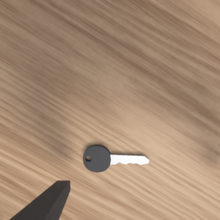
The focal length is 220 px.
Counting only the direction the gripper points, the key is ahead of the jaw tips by 1.5 cm.
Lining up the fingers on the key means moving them 2.4 cm left and 1.0 cm up.
